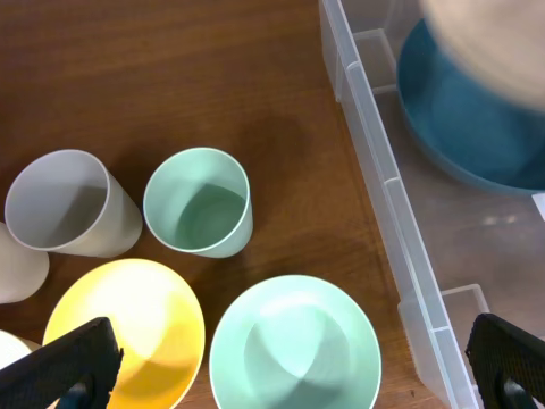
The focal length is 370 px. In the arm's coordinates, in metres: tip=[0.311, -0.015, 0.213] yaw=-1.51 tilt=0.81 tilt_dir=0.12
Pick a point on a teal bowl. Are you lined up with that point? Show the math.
Teal bowl: at (294, 347)
Spot straight below the gripper: (309, 340)
Gap right in the picture ≈ -0.011 m
Gap up in the picture ≈ -0.005 m
Picture right, in the arm's axes = (cos(yaw), sin(yaw)) = (cos(-1.51), sin(-1.51)) = (0.061, -0.998)
Picture up, in the arm's axes = (-sin(yaw), cos(yaw)) = (0.998, 0.061)
Move = gap right * picture right + gap up * picture up = -0.011 * (0.061, -0.998) + (-0.005) * (0.998, 0.061) = (-0.006, 0.011) m
New position = tip + move = (0.311, -0.015) + (-0.006, 0.011) = (0.305, -0.004) m
Length of the move = sqrt((-0.006)^2 + 0.011^2) = 0.013 m
Lined up (within 0.02 m)? 0.013 < 0.02, so yes
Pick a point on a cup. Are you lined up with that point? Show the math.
Cup: at (199, 217)
Spot straight below the gripper: (309, 340)
Gap right in the picture ≈ -0.101 m
Gap up in the picture ≈ 0.104 m
Picture right, in the arm's axes = (cos(yaw), sin(yaw)) = (cos(-1.51), sin(-1.51)) = (0.061, -0.998)
Picture up, in the arm's axes = (-sin(yaw), cos(yaw)) = (0.998, 0.061)
Move = gap right * picture right + gap up * picture up = -0.101 * (0.061, -0.998) + 0.104 * (0.998, 0.061) = (0.098, 0.107) m
New position = tip + move = (0.311, -0.015) + (0.098, 0.107) = (0.409, 0.092) m
Length of the move = sqrt(0.098^2 + 0.107^2) = 0.145 m
Lined up (within 0.02 m)? 0.145 >= 0.02, so no
